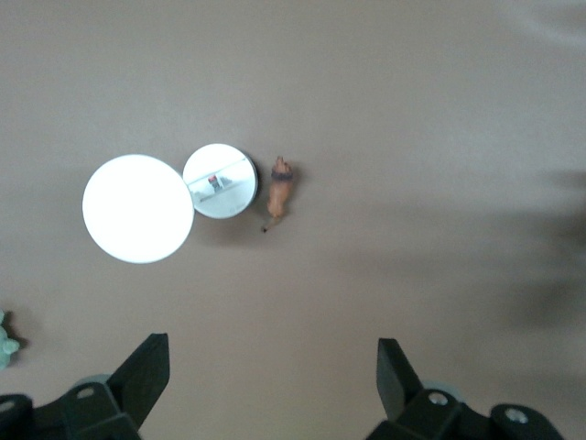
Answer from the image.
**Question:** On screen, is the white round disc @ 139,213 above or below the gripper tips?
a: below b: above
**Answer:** b: above

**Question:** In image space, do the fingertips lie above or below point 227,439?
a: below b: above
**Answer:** b: above

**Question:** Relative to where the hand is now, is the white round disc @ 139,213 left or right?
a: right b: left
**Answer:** b: left

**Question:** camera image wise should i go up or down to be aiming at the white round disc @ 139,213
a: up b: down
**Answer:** a: up

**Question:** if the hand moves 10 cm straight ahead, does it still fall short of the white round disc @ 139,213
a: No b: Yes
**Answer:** b: Yes

